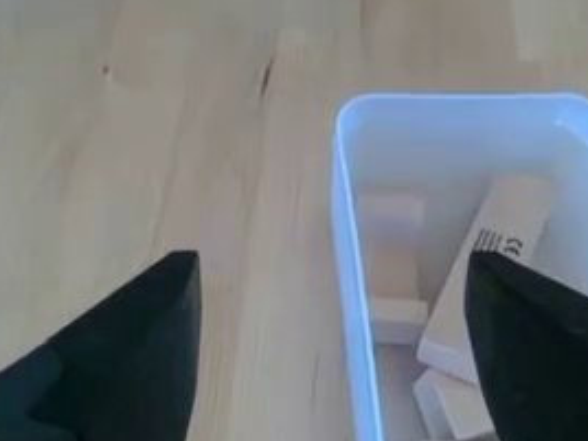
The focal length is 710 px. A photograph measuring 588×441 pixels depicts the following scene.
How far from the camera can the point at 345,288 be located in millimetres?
314

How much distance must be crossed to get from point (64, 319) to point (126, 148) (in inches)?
3.78

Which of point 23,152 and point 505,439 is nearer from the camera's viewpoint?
point 505,439

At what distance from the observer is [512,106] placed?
1.063 ft

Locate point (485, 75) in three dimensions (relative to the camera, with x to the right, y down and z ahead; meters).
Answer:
(0.112, -0.085, 0.412)

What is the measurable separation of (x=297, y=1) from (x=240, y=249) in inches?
6.79

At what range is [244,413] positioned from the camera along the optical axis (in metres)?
0.309

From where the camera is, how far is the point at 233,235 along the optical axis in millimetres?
348

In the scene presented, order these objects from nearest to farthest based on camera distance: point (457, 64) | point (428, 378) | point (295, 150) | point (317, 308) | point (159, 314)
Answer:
point (159, 314) → point (428, 378) → point (317, 308) → point (295, 150) → point (457, 64)

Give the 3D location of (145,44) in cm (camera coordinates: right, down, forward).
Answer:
(-8.6, -10.2, 40.0)

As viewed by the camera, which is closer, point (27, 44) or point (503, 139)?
point (503, 139)

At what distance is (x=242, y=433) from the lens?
0.305m

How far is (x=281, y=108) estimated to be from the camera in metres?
0.387

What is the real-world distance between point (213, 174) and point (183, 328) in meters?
0.275

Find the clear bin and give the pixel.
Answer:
(358,330)

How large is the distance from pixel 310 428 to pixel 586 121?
18.8 centimetres

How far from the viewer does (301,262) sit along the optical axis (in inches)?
13.58

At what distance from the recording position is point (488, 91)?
40.6 centimetres
